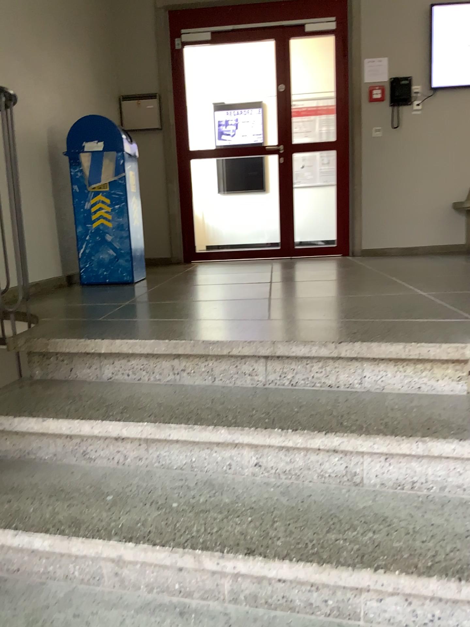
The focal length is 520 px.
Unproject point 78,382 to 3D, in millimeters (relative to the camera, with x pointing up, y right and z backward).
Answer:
(-267, -551, -1842)

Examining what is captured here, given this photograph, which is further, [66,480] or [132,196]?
[132,196]

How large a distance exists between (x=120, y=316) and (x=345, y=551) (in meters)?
1.47

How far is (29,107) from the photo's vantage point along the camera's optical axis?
3.11 meters

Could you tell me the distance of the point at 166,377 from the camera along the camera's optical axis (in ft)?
5.85

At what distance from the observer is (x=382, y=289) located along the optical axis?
8.73ft

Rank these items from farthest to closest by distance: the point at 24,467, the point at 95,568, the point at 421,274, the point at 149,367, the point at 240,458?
1. the point at 421,274
2. the point at 149,367
3. the point at 24,467
4. the point at 240,458
5. the point at 95,568

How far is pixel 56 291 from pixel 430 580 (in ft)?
8.94

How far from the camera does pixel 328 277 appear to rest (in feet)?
10.6

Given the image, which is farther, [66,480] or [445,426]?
[66,480]

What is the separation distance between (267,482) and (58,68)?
10.8ft

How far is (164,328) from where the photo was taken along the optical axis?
6.43ft

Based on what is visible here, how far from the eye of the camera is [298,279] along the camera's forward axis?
3199 mm

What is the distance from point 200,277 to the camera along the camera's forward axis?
3613mm

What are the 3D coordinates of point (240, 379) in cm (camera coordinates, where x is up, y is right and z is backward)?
(-24, 2, -173)

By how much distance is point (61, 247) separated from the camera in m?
3.51

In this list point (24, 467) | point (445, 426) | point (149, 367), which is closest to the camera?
point (445, 426)

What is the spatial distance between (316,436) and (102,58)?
433cm

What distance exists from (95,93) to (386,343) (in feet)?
12.3

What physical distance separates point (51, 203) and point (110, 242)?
18.0 inches

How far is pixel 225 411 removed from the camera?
1541 millimetres

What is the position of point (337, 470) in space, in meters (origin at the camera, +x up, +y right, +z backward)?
(-0.43, 0.28, -1.38)
